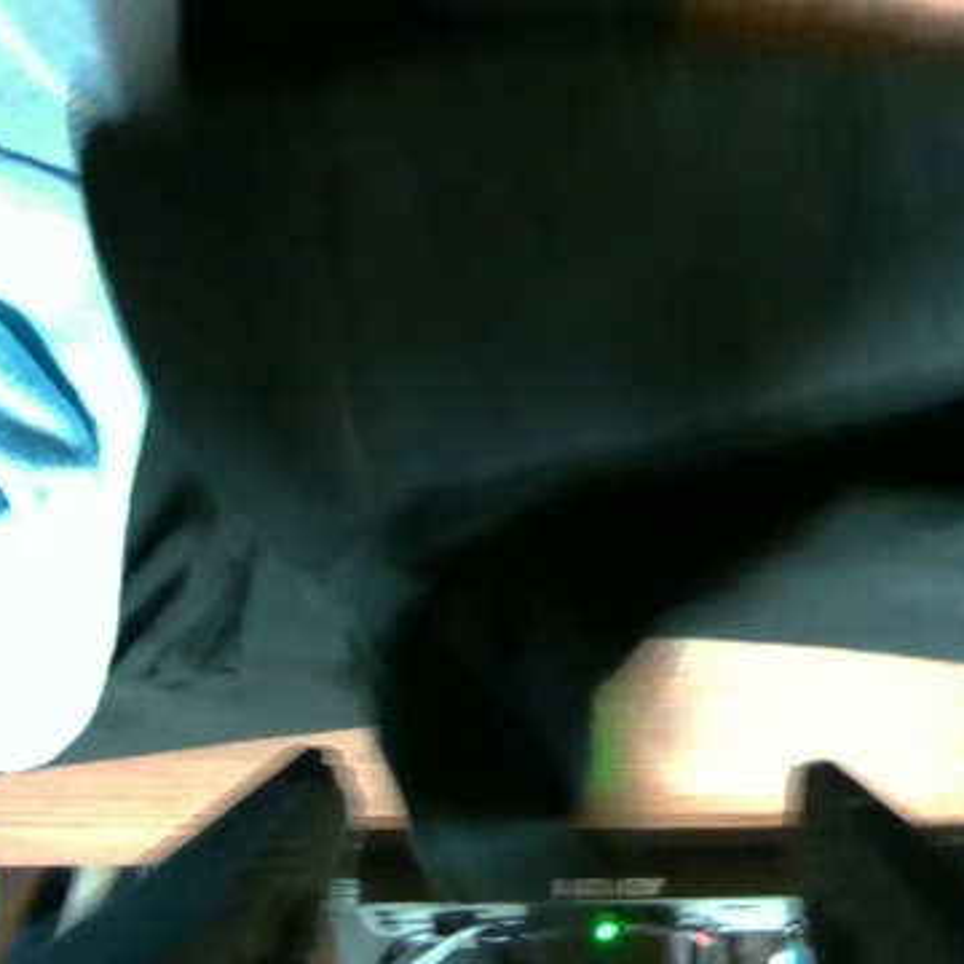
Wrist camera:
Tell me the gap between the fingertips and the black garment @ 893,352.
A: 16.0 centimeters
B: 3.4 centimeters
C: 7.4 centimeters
C
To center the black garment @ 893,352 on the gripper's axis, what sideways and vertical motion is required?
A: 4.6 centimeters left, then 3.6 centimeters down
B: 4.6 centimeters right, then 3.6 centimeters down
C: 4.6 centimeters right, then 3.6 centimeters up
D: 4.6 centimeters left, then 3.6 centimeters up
C
